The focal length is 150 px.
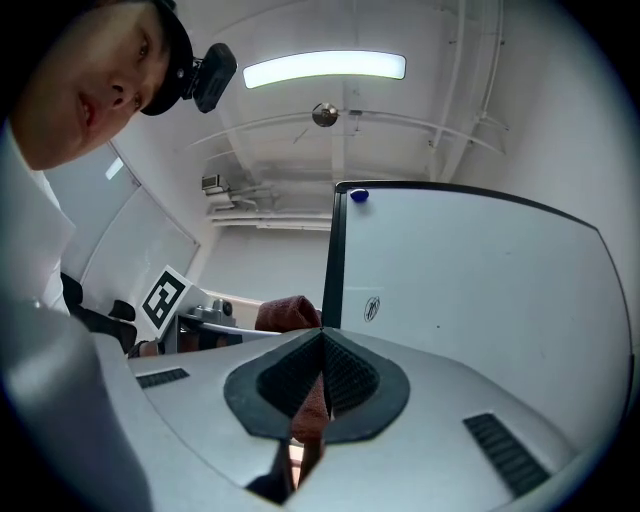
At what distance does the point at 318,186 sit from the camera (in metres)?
2.223

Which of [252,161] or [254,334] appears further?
[252,161]

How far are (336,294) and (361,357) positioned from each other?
93 mm

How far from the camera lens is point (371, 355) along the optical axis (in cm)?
7.2

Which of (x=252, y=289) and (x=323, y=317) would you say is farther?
(x=252, y=289)

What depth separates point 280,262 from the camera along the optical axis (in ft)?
6.666

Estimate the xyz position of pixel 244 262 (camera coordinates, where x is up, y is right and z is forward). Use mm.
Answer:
(-107, -1131, 2073)

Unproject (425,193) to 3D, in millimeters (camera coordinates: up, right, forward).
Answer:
(103, 173, 212)

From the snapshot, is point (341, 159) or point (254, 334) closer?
point (254, 334)

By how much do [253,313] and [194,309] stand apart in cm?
201.2

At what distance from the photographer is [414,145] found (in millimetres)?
1502

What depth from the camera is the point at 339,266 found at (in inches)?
7.02

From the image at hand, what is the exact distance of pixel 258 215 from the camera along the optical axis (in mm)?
1924

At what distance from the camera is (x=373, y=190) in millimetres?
233

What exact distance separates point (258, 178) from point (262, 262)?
1.452 meters

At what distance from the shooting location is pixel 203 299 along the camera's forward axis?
14.5 centimetres

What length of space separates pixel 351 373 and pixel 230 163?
2.974m

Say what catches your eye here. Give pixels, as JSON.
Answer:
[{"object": "cloth", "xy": [312, 408]}]
